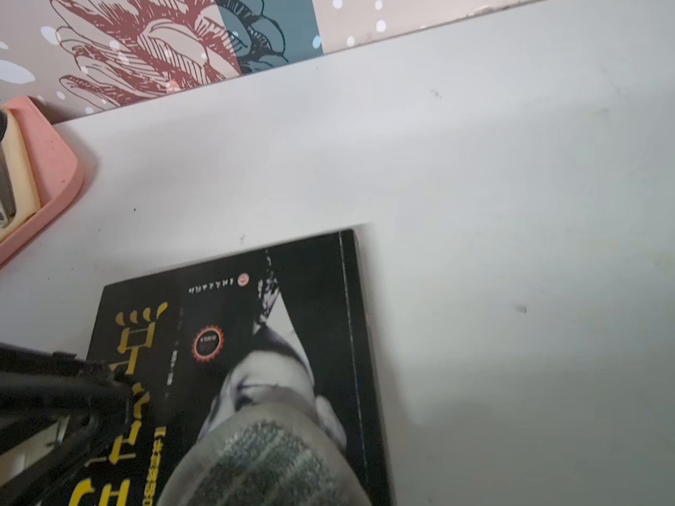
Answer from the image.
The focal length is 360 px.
- depth diff point (543, 21) - point (623, 184) (centimetres): 7.5
- distance from camera to point (515, 497) (centimetres): 12.9
- 3D dist point (543, 21) to point (471, 213) (centimetres): 15.7
- depth reading for point (150, 302) (centimetres): 18.1
- point (519, 271) depth (centimetres): 16.2
